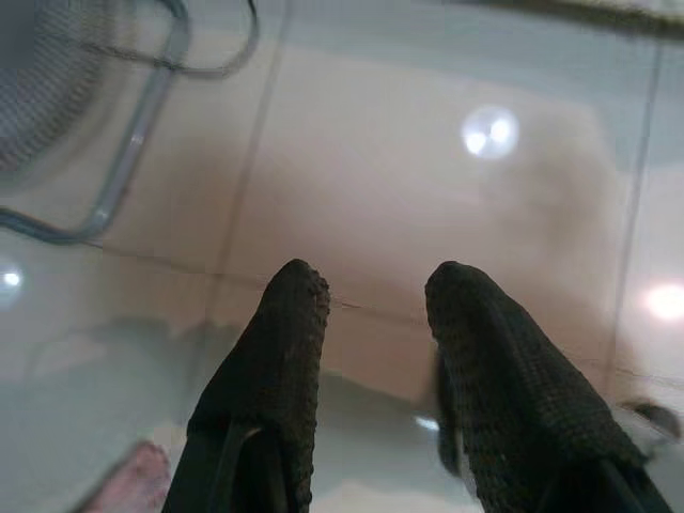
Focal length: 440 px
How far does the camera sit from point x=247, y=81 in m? ~0.686 m.
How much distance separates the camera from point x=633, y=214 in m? ~0.644 m.
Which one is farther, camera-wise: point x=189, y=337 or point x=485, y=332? Point x=189, y=337.
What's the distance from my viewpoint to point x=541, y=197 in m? ~0.657 m.
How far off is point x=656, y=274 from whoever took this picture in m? ~0.630 m.
